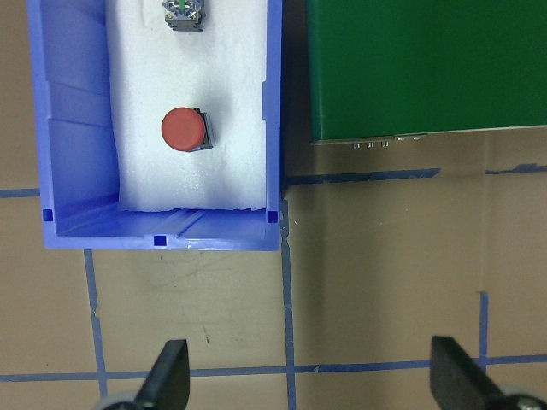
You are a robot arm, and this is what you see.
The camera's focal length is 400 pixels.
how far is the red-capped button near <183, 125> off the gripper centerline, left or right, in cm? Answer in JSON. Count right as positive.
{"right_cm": -9.6}

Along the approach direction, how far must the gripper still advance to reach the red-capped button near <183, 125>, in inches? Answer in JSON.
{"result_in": 8.3}

